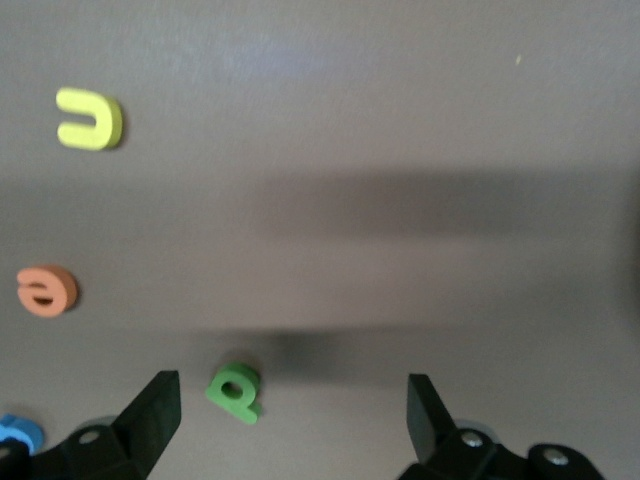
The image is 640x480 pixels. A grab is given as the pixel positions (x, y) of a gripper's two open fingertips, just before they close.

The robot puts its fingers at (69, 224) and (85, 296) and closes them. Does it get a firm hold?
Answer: No

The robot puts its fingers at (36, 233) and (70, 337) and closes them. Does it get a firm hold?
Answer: Yes

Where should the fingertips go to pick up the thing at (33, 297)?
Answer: [[21, 245], [79, 326]]

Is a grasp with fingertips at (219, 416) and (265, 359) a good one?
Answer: Yes

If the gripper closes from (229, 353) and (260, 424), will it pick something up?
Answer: Yes

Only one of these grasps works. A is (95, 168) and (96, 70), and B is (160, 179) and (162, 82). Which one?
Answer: A

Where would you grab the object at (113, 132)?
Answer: [[44, 110], [146, 130]]

